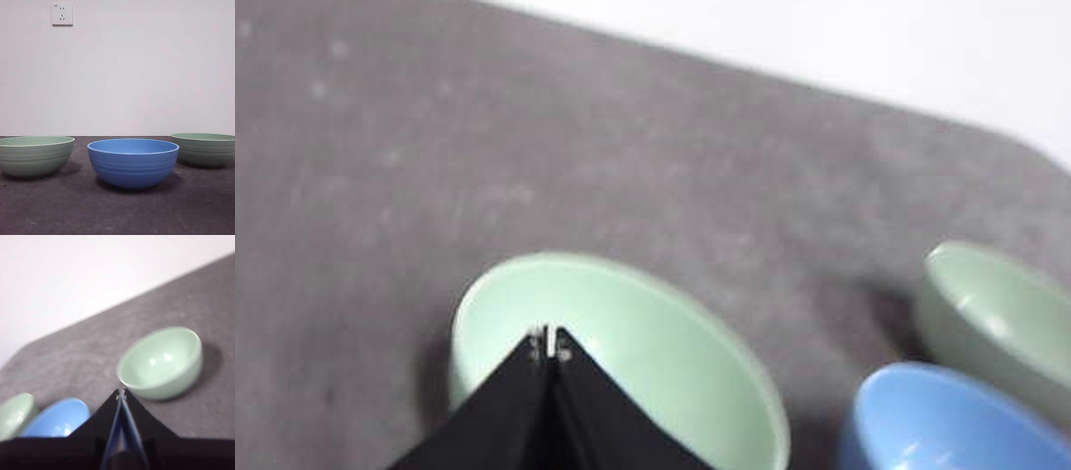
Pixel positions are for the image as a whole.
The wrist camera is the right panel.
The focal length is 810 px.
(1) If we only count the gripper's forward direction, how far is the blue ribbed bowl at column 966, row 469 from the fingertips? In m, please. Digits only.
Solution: 0.223
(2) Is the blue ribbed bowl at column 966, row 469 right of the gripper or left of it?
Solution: right
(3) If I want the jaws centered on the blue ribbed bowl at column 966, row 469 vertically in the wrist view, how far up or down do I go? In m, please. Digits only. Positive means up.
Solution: -0.204
